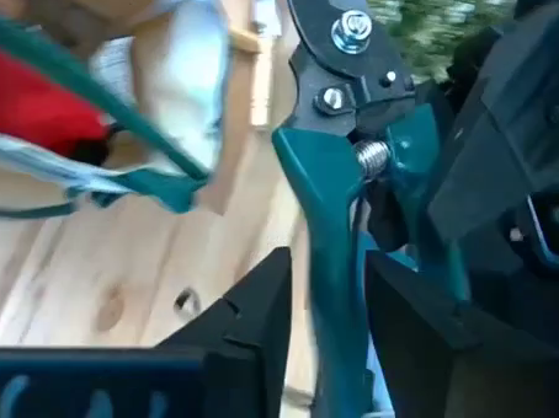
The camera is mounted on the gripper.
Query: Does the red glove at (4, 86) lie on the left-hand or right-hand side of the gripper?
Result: left
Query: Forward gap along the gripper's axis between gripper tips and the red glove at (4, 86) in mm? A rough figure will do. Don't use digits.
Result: eighty-eight millimetres
